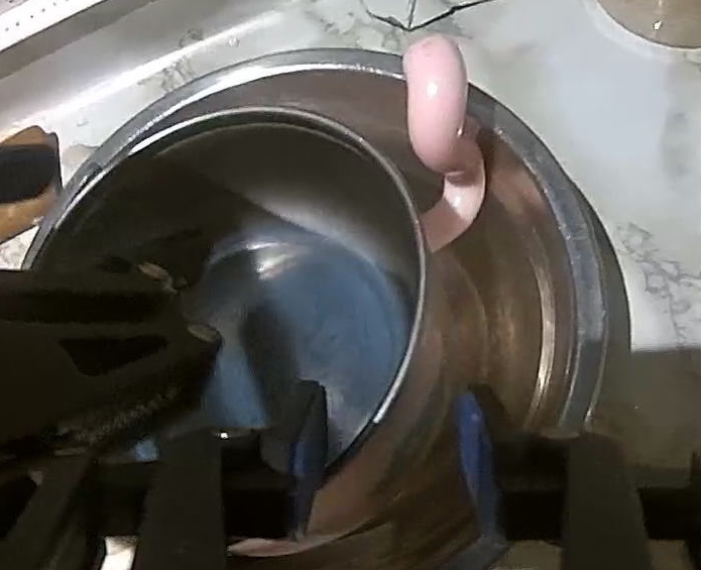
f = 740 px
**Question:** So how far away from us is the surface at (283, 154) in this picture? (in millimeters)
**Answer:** approx. 186mm

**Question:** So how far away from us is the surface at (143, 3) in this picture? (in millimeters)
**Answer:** approx. 309mm

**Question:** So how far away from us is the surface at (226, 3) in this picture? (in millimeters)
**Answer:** approx. 322mm

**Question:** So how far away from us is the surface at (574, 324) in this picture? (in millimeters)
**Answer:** approx. 176mm

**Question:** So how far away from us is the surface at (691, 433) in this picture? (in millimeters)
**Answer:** approx. 225mm

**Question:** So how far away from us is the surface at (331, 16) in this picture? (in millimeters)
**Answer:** approx. 327mm

